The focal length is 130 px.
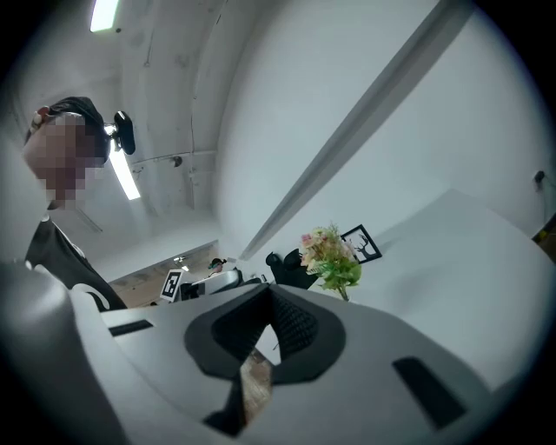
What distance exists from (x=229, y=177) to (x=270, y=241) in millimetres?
1142

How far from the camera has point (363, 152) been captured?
71.2 centimetres

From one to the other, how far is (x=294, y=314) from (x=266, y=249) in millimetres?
1990

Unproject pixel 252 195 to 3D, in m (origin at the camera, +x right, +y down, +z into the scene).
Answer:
(-0.257, -0.318, 1.590)

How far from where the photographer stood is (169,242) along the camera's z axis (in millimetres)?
2384

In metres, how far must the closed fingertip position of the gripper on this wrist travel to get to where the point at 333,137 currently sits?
0.960

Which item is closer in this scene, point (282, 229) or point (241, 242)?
point (282, 229)

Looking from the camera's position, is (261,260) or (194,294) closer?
(194,294)

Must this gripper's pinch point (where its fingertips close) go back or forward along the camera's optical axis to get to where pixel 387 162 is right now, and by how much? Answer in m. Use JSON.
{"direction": "forward", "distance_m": 0.513}

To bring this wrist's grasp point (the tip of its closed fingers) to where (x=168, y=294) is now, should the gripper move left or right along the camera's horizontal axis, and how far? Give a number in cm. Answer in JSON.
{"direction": "left", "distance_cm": 18.9}

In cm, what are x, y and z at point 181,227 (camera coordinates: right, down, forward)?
(-209.9, 12.6, 264.4)

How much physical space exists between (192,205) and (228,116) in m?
2.220

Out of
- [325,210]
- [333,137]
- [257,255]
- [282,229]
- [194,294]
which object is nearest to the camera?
[194,294]

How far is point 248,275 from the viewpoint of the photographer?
2794 mm

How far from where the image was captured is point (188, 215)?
112.23 inches

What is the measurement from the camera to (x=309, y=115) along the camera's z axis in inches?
29.39

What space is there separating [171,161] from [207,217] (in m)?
1.737

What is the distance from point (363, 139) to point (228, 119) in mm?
1656

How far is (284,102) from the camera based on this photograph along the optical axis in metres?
0.833

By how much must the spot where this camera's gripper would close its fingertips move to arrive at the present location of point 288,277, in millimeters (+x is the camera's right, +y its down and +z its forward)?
(184, 579, 1304)

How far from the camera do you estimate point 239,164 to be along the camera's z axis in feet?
5.228

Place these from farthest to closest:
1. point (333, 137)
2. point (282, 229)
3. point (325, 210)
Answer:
point (282, 229)
point (325, 210)
point (333, 137)

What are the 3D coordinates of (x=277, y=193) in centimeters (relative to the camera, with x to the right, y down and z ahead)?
(4.2, -27.4, 125.0)

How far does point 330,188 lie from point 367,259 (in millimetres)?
606

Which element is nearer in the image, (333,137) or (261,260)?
(333,137)

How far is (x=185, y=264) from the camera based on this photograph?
4218 millimetres

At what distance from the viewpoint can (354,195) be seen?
2.813 ft
